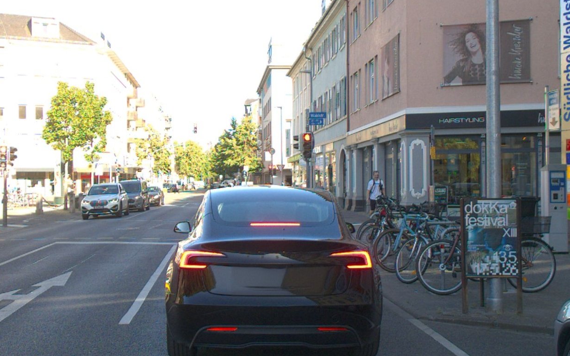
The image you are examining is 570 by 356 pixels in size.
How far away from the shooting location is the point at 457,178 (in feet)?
108

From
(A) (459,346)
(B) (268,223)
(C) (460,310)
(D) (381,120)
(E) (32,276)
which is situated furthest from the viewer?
(D) (381,120)

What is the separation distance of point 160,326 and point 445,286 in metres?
4.25

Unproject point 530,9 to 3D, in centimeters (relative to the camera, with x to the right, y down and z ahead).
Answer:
(859, -561, 2657)

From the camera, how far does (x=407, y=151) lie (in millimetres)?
27702

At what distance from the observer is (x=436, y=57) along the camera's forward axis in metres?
27.4

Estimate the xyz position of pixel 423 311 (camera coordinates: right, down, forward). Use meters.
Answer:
(1.62, 1.49, 8.81)

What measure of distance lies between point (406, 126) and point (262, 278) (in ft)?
74.0

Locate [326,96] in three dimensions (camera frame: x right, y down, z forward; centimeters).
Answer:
(265, -503, 4841)

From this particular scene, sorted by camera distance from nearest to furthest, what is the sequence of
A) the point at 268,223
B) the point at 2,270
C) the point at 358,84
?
the point at 268,223
the point at 2,270
the point at 358,84

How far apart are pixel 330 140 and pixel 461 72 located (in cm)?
1940

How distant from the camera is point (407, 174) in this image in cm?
2771

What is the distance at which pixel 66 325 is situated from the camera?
787 cm

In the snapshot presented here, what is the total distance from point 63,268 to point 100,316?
5.08 metres

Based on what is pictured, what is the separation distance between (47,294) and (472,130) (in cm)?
2000

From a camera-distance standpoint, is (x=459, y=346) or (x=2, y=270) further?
(x=2, y=270)

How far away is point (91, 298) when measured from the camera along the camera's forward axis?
9766 mm

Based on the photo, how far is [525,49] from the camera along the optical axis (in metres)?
26.6

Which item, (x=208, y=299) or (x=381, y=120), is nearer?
(x=208, y=299)

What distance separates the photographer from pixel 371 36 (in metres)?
33.9

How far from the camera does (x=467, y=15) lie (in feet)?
89.1

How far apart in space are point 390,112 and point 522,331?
23029 mm

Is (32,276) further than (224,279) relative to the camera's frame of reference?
Yes
